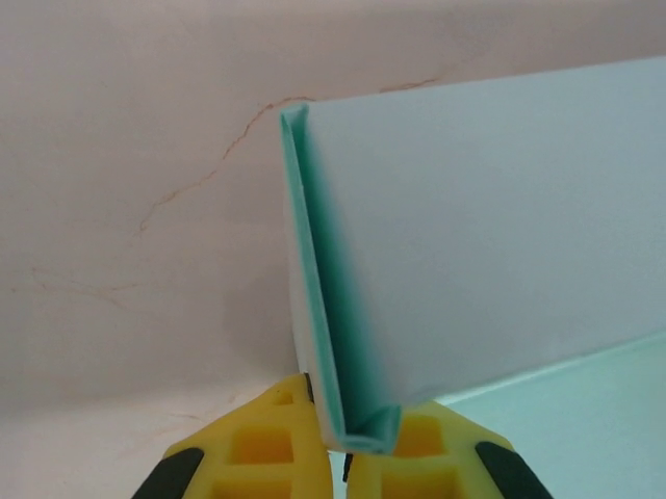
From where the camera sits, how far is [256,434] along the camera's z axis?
7.1 centimetres

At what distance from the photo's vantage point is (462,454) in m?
0.06

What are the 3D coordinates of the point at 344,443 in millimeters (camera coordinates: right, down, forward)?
(2, 30, 64)

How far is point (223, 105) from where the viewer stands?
0.489 ft

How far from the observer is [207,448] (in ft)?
0.21

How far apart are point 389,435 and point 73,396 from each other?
113 millimetres

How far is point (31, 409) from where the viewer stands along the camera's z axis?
126mm

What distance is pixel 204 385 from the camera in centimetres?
13.5

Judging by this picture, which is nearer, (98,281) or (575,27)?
(98,281)

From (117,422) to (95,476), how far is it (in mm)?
17

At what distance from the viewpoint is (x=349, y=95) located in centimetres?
15.8

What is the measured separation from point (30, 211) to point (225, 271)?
0.07 metres

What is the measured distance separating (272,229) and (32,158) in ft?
0.27

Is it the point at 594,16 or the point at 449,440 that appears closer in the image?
the point at 449,440

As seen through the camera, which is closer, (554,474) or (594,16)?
(554,474)

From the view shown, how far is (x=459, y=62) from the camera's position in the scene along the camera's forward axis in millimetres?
168

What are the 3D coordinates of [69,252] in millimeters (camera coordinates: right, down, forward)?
(-87, 1, 134)

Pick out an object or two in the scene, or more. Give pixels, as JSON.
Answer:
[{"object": "paper box", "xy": [468, 261]}]
